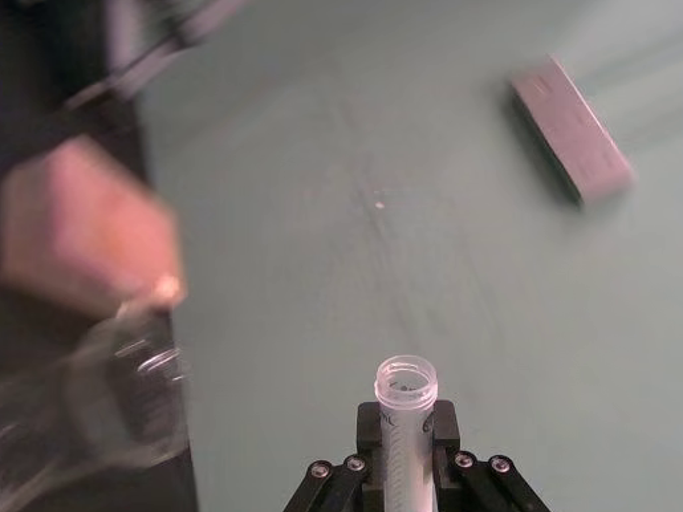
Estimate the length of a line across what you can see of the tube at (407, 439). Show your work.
Actual size: about 1.4 cm
Edge pixels: (382, 439), (431, 439)
Size in pixels = 431 - 382 = 49 px
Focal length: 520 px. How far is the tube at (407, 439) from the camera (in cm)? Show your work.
Depth = focal length * actual size / size in pixels = 520 * 1.4 / 49 = 14.9 cm
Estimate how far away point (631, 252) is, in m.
0.757
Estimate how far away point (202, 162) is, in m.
0.990
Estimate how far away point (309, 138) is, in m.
0.956
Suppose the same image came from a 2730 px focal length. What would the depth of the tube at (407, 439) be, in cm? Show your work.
Depth = focal length * actual size / size in pixels = 2730 * 1.4 / 49 = 78.0 cm
